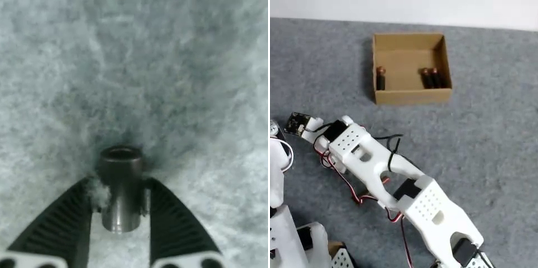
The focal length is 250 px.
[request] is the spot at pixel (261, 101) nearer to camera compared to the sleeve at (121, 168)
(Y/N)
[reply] N
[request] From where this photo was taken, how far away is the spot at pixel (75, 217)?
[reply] 97 mm
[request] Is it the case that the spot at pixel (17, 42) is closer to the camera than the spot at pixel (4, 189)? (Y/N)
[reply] Y
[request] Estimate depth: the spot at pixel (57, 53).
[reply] 121 mm
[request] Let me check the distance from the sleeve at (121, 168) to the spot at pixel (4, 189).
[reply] 76 mm
